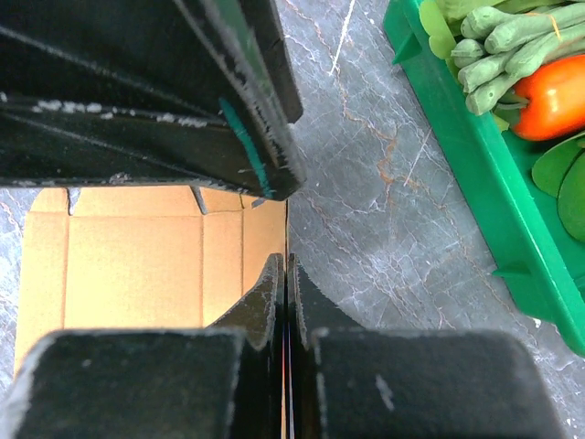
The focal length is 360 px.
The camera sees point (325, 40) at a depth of 24.2 centimeters.
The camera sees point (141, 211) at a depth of 21.6 centimeters.
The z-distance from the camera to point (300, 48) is 24.0 centimeters.
